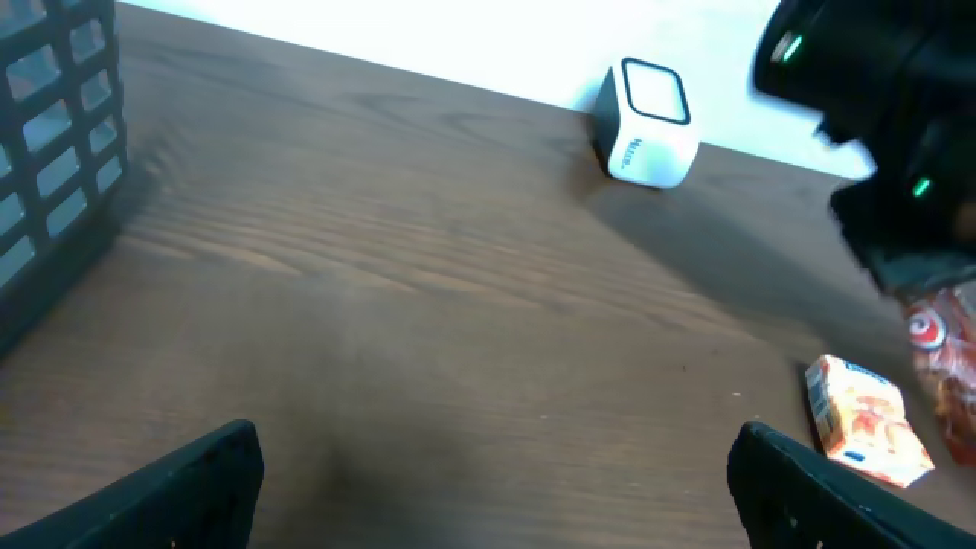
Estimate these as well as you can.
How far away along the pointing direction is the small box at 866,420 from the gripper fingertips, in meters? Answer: Close to 0.167 meters.
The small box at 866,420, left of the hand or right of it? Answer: My answer: right.
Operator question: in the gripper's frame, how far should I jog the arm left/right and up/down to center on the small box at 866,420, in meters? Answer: It's 0.236 meters right and 0.145 meters down in the gripper's frame.
